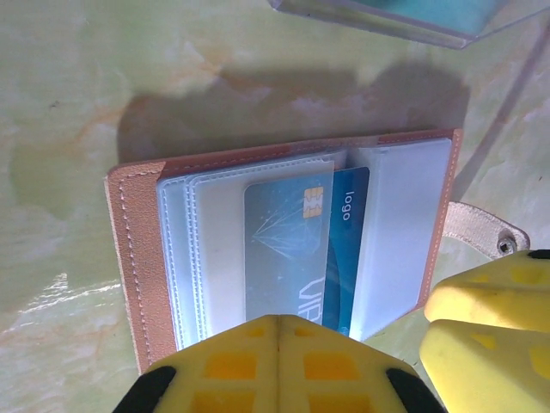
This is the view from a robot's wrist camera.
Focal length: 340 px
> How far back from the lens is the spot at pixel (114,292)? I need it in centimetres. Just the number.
10.3
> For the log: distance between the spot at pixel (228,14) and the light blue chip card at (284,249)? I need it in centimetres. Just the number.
7.5
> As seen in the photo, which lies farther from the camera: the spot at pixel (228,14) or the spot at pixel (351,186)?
spot at pixel (351,186)
